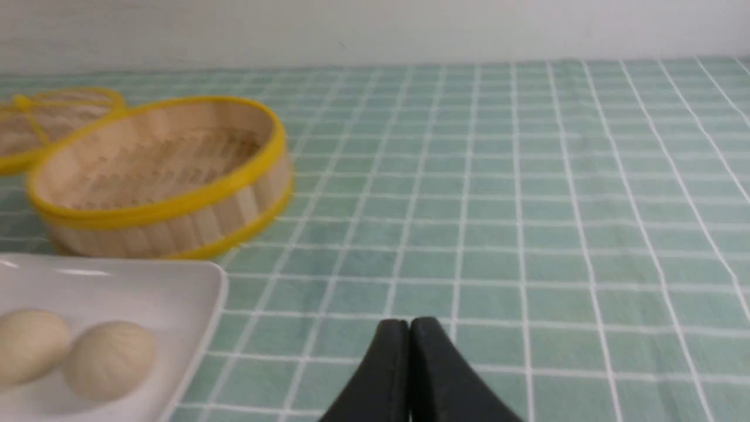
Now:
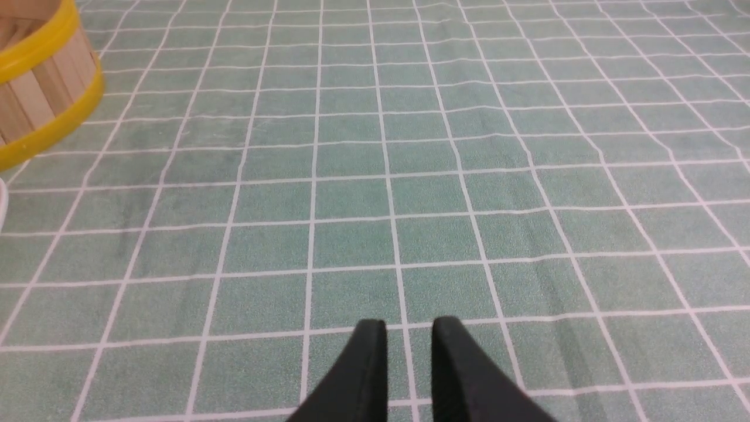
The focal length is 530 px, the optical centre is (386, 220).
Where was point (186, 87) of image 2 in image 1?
[356, 190]
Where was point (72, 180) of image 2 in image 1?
[268, 268]
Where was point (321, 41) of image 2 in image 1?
[470, 152]
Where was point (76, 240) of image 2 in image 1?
[269, 319]
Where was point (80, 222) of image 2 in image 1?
[271, 304]
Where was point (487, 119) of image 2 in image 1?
[623, 234]
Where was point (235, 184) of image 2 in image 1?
[392, 281]
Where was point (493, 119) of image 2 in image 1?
[628, 234]
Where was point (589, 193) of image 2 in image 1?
[723, 319]
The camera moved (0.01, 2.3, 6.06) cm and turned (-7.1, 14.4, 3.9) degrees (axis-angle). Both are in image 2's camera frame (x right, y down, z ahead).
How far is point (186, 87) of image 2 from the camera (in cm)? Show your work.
In image 1: (356, 190)
Lens distortion: small
With the camera's turn undone = (356, 190) rotated by (7.1, -14.4, -3.9) degrees = (211, 127)
Parallax in y = 127 - 87 = 40 px
Pixels from centre = 127 - 220 = -93 px
Depth = (focal length * move down - pixels from centre * move ahead) / parallax = (530 * 2.3 - (-93) * 6.06) / 40 = (1219 - (-563.58)) / 40 = 1782.58 / 40 = 44.6 cm
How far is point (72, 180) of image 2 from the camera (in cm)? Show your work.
In image 1: (268, 268)
Lens distortion: small
With the camera's turn undone = (268, 268) rotated by (7.1, -14.4, -3.9) degrees = (119, 217)
Parallax in x = 119 - 72 = 47 px
Pixels from centre = 119 - 386 = -267 px
Depth = (focal length * move right - pixels from centre * move ahead) / parallax = (530 * 0.01 - (-267) * 6.06) / 47 = (5.3 - (-1618.02)) / 47 = 1623.32 / 47 = 34.5 cm
